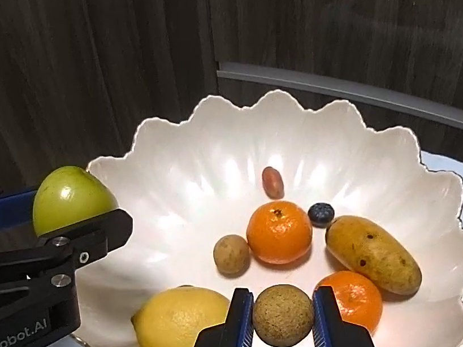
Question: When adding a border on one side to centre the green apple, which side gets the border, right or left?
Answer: left

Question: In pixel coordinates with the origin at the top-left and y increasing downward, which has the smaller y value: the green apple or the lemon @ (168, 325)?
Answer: the green apple

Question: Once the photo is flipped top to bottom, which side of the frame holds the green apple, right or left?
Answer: left

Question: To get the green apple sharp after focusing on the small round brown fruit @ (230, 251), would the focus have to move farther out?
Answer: no

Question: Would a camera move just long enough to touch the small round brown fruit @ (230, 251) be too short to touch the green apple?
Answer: no

